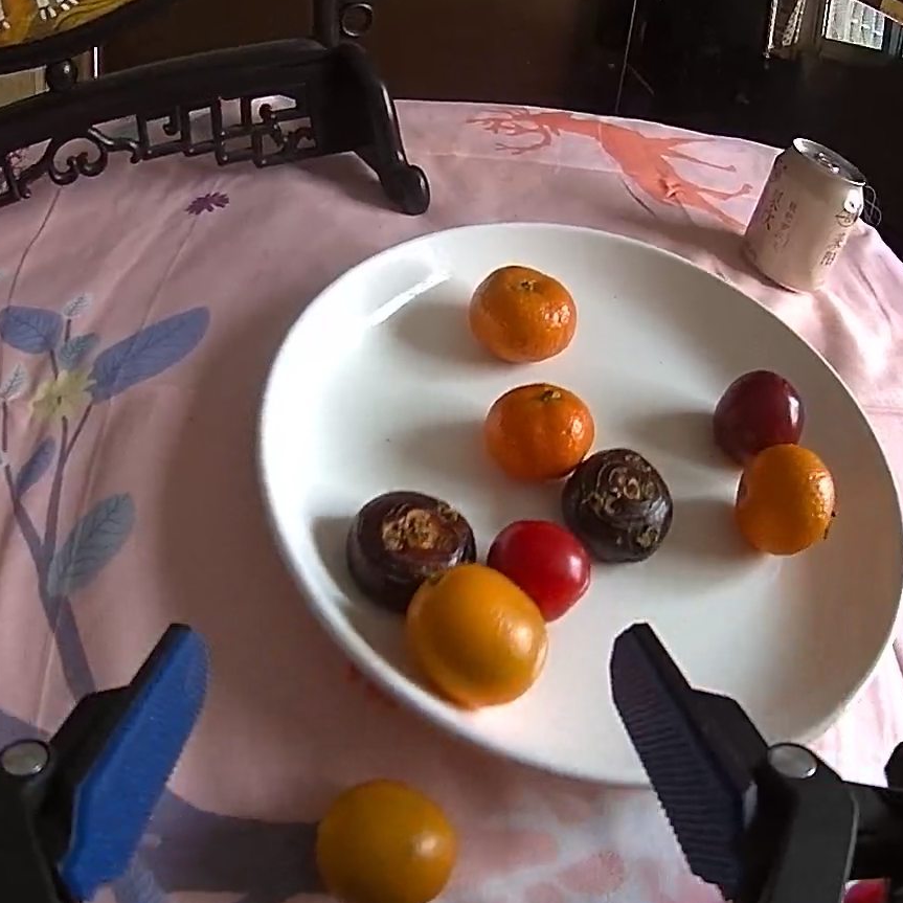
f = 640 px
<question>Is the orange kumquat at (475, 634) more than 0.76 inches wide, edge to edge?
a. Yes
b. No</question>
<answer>a</answer>
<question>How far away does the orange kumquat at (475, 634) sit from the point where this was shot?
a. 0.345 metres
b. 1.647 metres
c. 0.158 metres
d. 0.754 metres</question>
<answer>c</answer>
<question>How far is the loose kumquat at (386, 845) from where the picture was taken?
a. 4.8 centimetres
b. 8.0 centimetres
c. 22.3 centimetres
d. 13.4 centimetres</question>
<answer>d</answer>
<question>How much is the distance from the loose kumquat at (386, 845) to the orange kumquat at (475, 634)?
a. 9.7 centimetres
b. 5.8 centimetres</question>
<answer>b</answer>
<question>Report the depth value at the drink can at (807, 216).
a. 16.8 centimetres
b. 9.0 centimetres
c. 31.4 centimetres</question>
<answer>c</answer>
